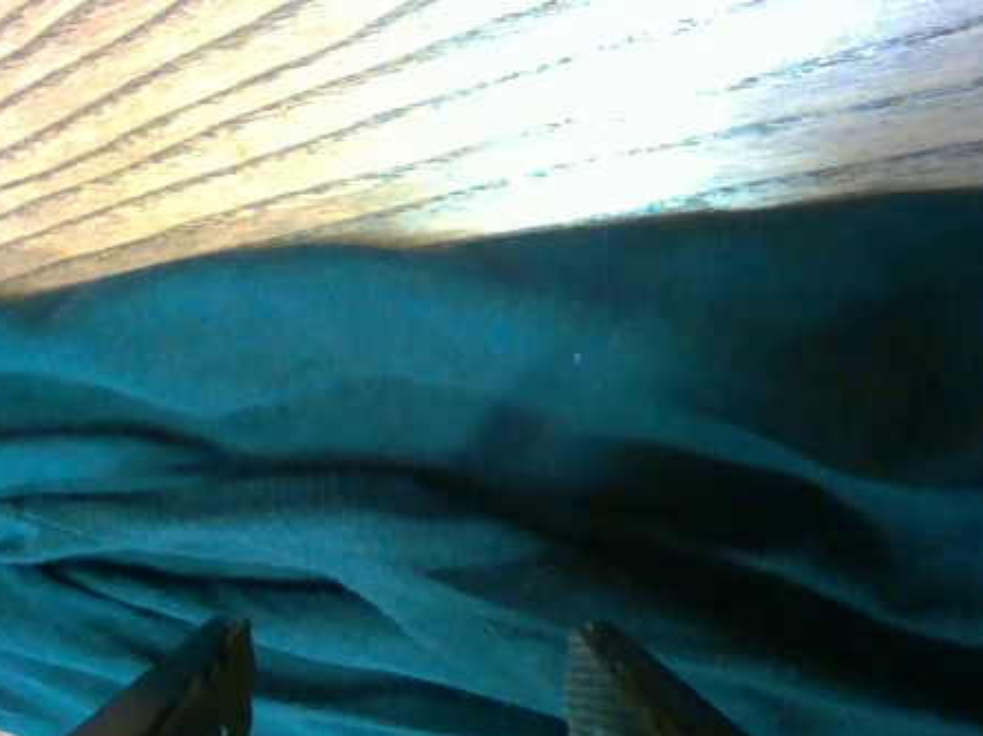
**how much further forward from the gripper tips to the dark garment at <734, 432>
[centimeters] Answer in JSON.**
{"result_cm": 4.0}

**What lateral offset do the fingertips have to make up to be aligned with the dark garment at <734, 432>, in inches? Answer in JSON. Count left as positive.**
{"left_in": -2.3}

